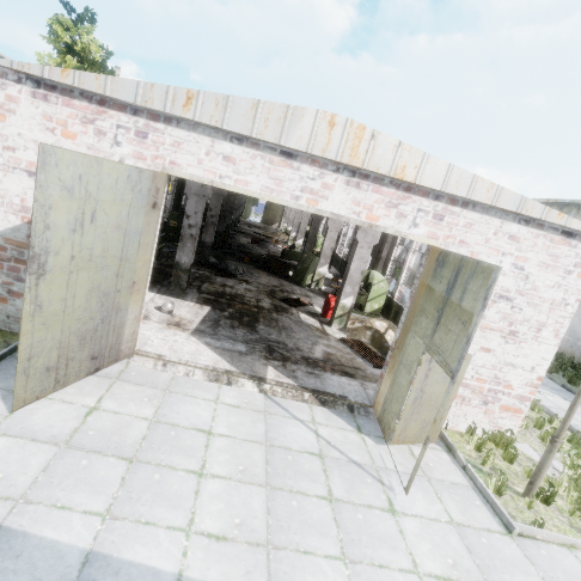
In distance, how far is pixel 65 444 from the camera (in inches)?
208

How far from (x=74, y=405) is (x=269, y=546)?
3832 mm

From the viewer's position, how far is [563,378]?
659 inches

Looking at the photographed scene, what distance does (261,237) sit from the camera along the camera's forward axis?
37.3 meters

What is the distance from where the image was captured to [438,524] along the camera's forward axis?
19.5 ft

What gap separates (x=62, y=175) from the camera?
5038 mm

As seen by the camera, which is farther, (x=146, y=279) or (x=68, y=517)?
(x=146, y=279)

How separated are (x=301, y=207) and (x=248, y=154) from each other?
4.72 feet

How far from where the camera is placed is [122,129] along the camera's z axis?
7052 millimetres

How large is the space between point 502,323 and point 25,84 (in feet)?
34.7

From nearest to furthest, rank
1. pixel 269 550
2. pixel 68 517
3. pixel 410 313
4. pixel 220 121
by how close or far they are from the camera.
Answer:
pixel 68 517
pixel 269 550
pixel 220 121
pixel 410 313

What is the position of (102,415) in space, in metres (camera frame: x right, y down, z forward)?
(-3.10, 2.05, 6.11)

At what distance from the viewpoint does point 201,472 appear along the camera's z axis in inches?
218

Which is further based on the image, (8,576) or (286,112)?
(286,112)

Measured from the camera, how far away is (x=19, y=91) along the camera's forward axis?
266 inches

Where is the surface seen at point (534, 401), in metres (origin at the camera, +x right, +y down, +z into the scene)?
(7.30, 3.33, 11.80)

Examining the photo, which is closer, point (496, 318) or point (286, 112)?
point (286, 112)

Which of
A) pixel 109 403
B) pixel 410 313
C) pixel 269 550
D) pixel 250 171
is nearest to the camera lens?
pixel 269 550

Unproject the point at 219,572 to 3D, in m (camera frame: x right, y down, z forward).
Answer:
(-0.80, 3.14, 4.19)

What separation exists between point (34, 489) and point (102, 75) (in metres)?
6.53

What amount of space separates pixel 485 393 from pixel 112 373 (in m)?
8.20

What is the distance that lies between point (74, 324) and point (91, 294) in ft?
1.81

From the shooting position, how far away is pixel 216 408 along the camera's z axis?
725 centimetres
